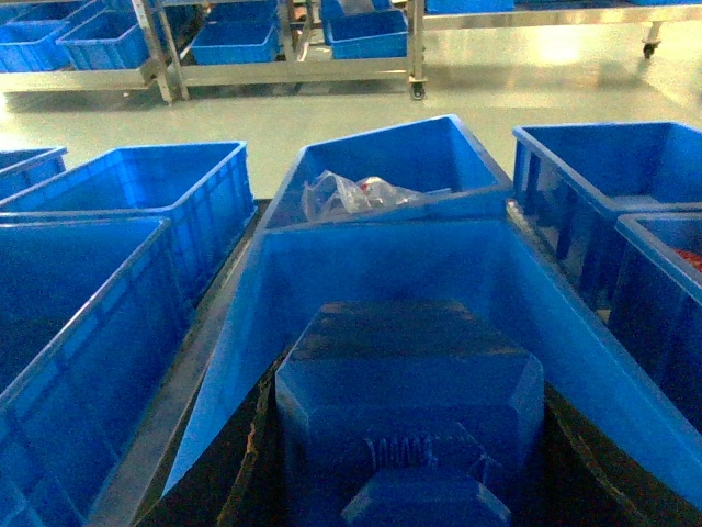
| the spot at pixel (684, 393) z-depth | 45 centimetres |
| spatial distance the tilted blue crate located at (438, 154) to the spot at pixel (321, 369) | 96 centimetres |
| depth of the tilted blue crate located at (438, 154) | 97 centimetres |
